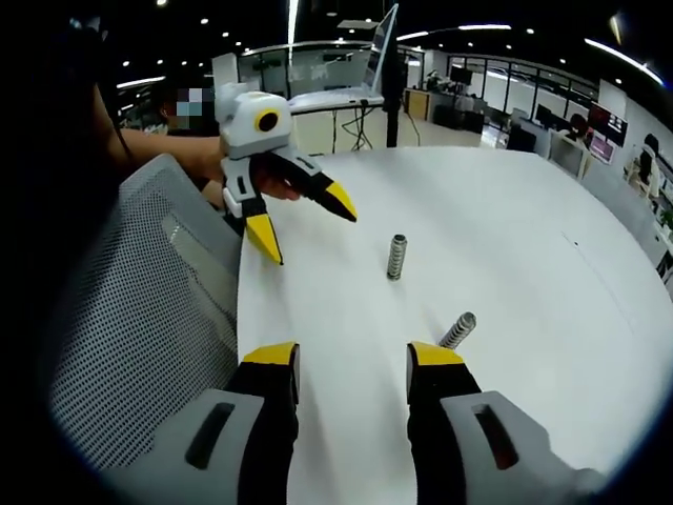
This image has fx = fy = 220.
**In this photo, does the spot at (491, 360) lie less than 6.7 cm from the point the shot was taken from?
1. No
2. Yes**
1.

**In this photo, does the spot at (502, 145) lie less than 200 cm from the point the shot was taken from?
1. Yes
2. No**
2.

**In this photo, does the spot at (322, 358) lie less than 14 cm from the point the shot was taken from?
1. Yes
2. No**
2.

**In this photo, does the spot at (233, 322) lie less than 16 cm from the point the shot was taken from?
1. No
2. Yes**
1.

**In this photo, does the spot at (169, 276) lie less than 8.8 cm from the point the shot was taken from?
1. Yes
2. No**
2.

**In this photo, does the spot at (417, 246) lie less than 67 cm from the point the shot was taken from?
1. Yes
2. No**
1.

